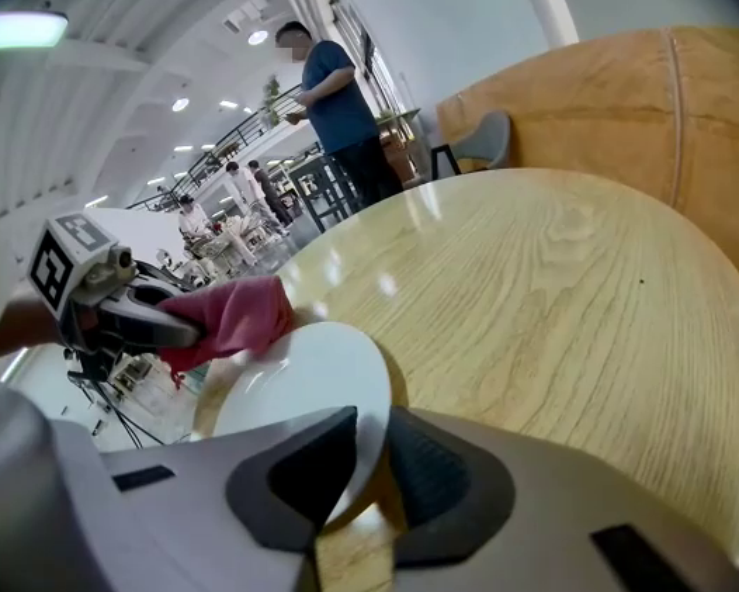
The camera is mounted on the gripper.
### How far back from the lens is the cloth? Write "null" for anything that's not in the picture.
Estimated at 18 centimeters.

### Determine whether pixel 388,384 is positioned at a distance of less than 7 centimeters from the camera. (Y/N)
N

